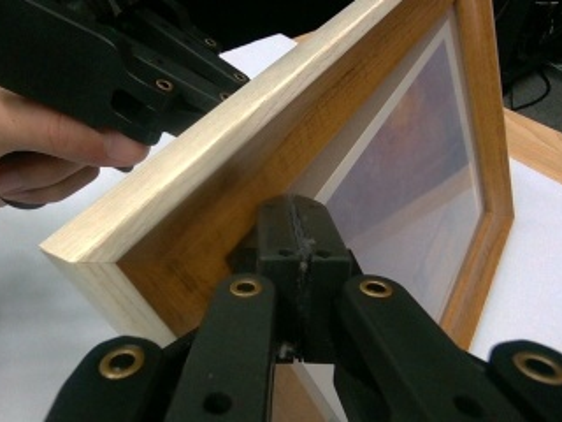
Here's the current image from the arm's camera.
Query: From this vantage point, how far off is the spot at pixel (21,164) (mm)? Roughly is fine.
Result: 150 mm.
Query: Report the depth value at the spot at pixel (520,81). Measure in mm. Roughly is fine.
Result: 1623 mm.
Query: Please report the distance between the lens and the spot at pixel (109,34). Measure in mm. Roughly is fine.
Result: 106 mm.
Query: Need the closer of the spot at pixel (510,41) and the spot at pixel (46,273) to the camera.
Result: The spot at pixel (46,273).
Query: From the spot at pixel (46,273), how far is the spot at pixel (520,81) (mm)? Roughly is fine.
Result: 1858 mm.
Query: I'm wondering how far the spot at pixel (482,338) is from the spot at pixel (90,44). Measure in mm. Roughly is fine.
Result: 260 mm.
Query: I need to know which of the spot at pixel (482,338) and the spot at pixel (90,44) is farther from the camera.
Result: The spot at pixel (482,338).
